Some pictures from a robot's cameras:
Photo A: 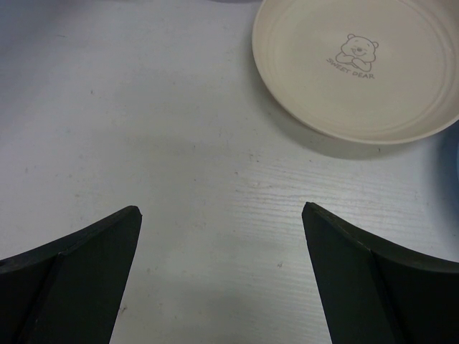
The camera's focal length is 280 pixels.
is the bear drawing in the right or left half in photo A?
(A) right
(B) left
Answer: (A) right
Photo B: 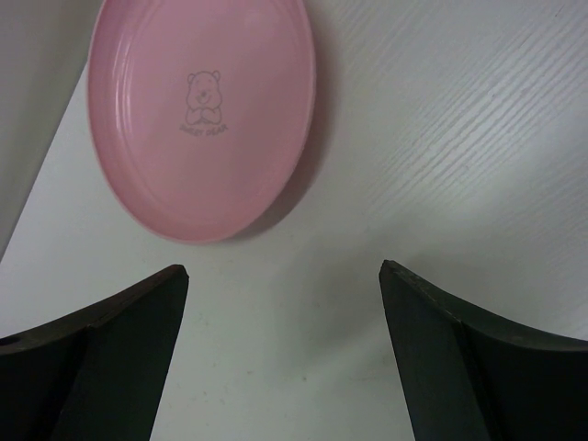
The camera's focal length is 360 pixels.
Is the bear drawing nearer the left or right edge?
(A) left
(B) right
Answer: (A) left
